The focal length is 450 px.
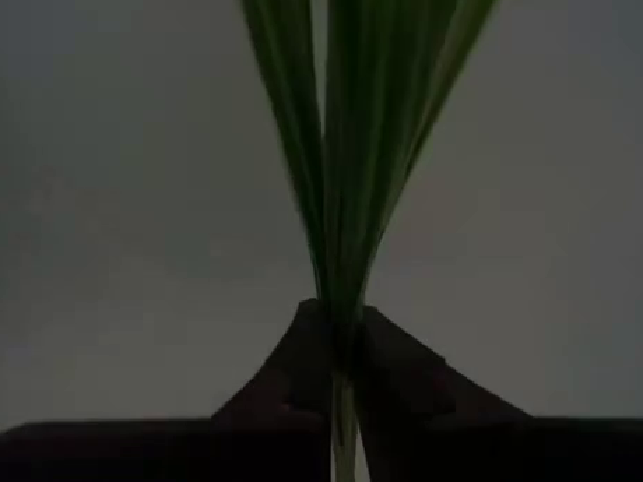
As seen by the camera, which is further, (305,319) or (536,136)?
(536,136)

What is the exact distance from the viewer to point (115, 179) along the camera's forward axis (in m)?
0.17

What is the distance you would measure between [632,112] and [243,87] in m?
0.17

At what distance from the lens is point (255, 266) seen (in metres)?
0.19

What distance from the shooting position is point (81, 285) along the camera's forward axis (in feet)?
0.59

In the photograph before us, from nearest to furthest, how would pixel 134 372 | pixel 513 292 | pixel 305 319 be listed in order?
pixel 305 319 < pixel 134 372 < pixel 513 292

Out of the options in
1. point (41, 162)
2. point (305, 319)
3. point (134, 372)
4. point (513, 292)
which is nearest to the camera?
point (305, 319)

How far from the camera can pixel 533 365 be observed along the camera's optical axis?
0.22 m

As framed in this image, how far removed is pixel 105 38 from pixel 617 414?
294 mm

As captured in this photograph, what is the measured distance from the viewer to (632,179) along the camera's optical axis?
211 millimetres

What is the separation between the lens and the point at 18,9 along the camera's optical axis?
15.6 cm

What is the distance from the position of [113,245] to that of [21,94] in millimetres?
65

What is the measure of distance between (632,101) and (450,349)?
13.6cm

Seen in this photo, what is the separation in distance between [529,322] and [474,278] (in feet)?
0.12

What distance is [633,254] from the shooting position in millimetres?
219

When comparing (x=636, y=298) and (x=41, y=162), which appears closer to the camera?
(x=41, y=162)

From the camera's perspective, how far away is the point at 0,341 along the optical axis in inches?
6.96

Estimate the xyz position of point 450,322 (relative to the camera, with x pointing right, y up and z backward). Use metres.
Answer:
(0.059, -0.037, -0.211)

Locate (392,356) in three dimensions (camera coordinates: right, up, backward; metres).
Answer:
(0.011, -0.019, -0.074)

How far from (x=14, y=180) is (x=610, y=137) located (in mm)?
249

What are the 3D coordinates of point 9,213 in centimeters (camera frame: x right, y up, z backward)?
(-12.1, 1.1, -16.9)

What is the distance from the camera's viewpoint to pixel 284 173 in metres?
0.18
